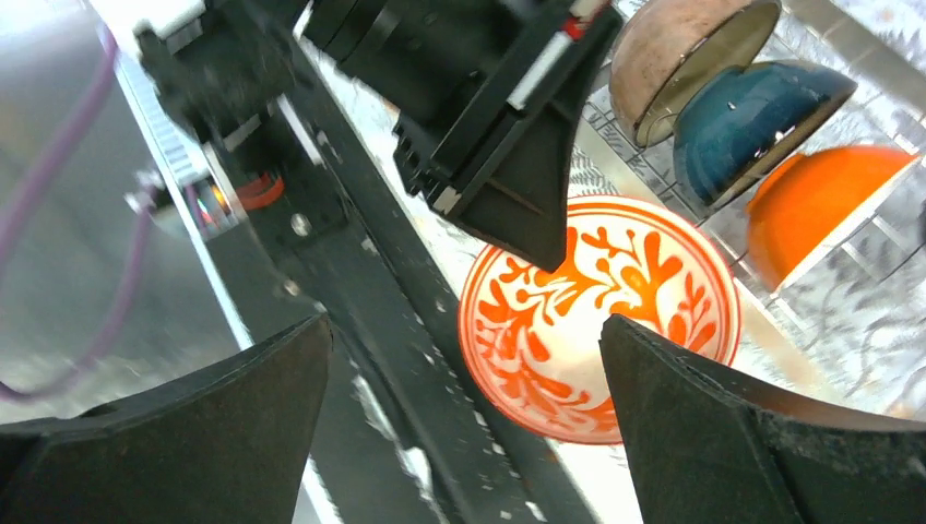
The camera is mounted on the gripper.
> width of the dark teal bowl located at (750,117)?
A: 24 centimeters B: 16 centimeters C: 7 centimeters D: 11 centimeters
C
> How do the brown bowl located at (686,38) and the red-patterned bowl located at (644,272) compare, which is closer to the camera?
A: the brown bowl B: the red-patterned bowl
B
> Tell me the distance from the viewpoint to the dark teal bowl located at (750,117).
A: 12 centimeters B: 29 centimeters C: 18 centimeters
B
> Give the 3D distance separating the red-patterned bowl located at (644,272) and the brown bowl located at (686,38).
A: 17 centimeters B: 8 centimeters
A
